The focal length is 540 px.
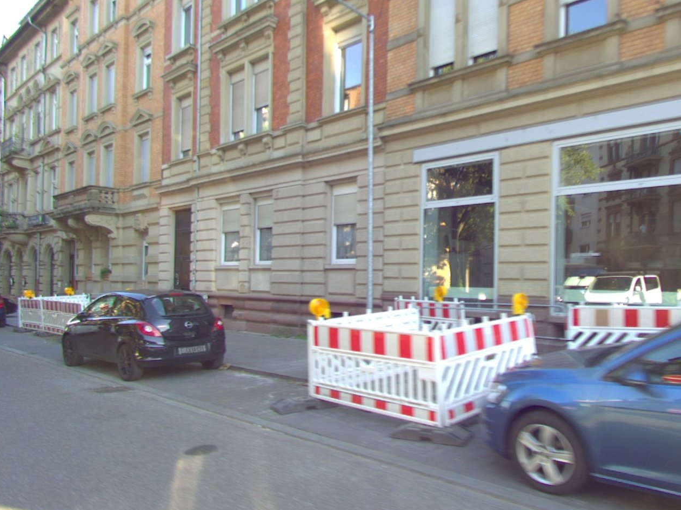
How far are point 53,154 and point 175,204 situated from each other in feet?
44.8

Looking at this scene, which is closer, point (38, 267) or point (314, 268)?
point (314, 268)

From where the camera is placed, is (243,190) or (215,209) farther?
(215,209)

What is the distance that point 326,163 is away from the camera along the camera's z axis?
13.6m

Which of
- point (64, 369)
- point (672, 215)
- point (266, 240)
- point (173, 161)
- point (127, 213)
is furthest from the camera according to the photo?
point (127, 213)

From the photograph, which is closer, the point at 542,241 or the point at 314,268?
the point at 542,241

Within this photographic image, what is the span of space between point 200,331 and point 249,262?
6456 mm

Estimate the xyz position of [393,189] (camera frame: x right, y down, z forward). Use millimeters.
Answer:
(1175, -1410, 11845)

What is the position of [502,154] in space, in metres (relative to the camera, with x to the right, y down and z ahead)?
(3.04, -1.83, 9.86)

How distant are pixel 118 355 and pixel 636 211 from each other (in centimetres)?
1184

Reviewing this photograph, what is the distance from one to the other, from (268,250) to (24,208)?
77.3 feet

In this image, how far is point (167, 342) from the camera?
9029mm

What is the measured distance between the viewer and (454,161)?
10.7 meters

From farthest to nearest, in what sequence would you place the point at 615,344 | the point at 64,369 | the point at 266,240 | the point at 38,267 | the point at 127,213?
the point at 38,267
the point at 127,213
the point at 266,240
the point at 64,369
the point at 615,344

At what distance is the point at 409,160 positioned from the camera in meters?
11.5

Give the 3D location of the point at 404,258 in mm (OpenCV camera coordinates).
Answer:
(1400, 75, 11518)

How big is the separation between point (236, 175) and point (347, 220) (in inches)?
176

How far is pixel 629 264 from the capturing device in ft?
42.2

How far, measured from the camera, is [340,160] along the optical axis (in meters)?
13.2

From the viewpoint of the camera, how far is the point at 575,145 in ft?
29.1

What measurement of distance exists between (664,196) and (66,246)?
2642cm

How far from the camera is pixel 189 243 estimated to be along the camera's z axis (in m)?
18.3

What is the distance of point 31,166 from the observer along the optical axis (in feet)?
104
